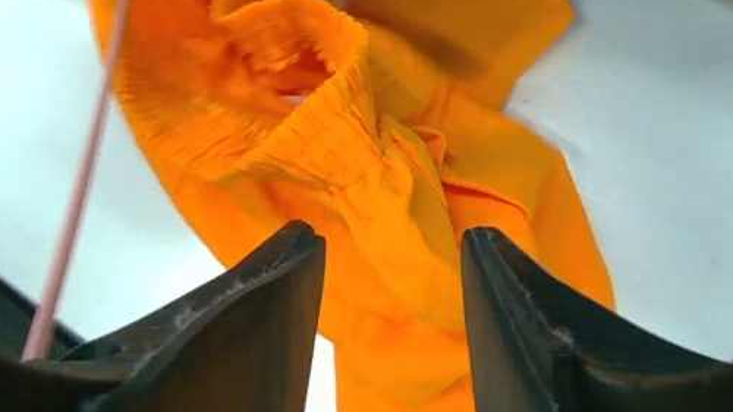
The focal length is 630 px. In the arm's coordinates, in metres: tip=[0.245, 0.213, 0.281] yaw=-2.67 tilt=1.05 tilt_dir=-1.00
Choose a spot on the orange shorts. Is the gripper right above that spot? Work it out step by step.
Orange shorts: at (371, 144)
Going straight down, the gripper lands at: (468, 254)
Gap right in the image: about -0.037 m
Gap up in the image: about 0.049 m
Image right, in the arm's axes = (cos(yaw), sin(yaw)) = (cos(-2.67), sin(-2.67)) = (-0.891, -0.454)
Image up, in the arm's axes = (-sin(yaw), cos(yaw)) = (0.454, -0.891)
Move = gap right * image right + gap up * image up = -0.037 * (-0.891, -0.454) + 0.049 * (0.454, -0.891) = (0.055, -0.027) m
Goal = tip + move = (0.245, 0.213) + (0.055, -0.027) = (0.300, 0.186) m
Length of the move = sqrt(0.055^2 + (-0.027)^2) = 0.061 m
Lined up (within 0.02 m)? 0.061 >= 0.02, so no
